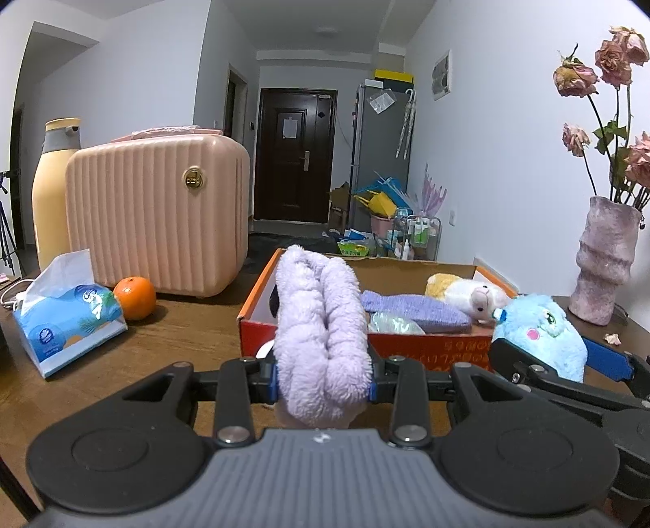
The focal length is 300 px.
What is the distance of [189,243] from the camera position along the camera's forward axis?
1.241 ft

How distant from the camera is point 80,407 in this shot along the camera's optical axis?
0.622ft

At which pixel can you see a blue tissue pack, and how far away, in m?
(65, 321), 0.232 m

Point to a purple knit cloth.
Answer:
[410, 311]

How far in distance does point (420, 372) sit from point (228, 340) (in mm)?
286

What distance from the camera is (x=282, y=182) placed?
4.507 meters

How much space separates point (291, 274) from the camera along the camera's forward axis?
14.6 cm

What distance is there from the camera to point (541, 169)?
857 mm

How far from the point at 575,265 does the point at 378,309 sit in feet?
2.587

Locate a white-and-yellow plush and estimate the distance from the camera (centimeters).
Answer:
(467,297), 33.0 centimeters

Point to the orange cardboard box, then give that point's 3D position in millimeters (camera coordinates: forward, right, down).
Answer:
(431, 351), at (250, 95, 71)

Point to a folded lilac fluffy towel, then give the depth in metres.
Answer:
[321, 325], 0.119 metres

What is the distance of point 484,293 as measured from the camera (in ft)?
1.022

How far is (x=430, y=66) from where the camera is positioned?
2014 millimetres

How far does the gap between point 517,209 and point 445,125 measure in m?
1.090

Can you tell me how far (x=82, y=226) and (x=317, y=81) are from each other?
450.7cm

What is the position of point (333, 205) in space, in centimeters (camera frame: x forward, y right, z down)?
(439.7, 14.7, -96.3)

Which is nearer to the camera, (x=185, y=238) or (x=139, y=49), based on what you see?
(x=185, y=238)

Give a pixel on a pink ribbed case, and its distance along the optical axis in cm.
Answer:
[159, 211], 36.1 cm

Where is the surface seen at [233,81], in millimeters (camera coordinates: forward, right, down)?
(3158, -1120, -2373)

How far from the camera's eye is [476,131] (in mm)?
1360

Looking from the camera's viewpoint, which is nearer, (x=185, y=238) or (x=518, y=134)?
(x=185, y=238)

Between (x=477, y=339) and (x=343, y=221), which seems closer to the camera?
(x=477, y=339)
